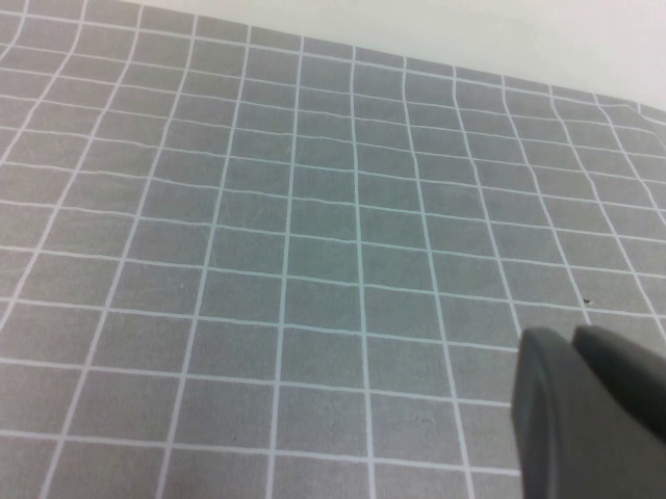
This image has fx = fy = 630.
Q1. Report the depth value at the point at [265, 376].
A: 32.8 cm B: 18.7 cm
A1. A: 32.8 cm

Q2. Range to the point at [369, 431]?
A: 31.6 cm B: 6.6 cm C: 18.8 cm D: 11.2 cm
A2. A: 31.6 cm

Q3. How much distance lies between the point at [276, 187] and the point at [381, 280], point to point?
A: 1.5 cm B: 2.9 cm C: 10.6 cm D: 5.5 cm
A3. C: 10.6 cm

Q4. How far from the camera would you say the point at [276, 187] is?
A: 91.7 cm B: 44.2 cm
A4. B: 44.2 cm

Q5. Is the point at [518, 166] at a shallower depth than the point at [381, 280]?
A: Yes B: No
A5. B: No

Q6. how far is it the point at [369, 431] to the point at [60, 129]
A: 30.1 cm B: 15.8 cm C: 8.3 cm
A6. A: 30.1 cm

